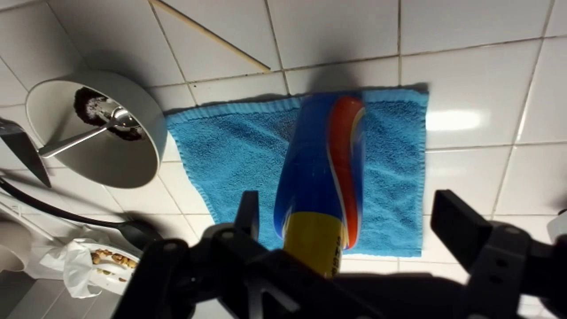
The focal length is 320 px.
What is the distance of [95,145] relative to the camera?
42.6 centimetres

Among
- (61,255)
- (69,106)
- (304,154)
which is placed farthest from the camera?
(61,255)

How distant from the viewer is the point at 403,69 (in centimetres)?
31.5

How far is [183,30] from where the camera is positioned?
1.086 ft

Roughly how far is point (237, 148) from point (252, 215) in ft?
0.958

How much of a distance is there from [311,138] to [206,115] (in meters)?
0.173

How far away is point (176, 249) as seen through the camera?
0.106 m

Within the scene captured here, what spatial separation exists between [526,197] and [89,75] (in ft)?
1.664

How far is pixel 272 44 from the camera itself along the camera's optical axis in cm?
32.3

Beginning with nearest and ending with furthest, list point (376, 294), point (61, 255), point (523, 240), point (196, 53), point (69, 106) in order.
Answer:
point (376, 294)
point (523, 240)
point (196, 53)
point (69, 106)
point (61, 255)

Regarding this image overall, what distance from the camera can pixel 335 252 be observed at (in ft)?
0.734

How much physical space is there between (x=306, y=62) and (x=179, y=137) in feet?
0.652

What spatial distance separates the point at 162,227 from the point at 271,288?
0.561 m

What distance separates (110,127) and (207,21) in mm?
209

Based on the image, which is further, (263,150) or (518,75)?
(263,150)

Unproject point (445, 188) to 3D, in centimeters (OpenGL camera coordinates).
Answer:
(19.6, -3.2, -39.8)

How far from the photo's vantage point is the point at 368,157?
386 mm

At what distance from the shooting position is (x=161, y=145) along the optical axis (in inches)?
14.69

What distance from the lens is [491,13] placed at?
0.270 m

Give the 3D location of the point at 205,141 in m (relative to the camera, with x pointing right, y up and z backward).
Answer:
(-0.104, 0.026, -0.421)

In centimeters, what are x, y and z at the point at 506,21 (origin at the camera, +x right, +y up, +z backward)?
(18.5, 11.8, -27.1)

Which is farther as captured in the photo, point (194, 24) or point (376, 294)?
point (194, 24)

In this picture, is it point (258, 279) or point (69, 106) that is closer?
point (258, 279)
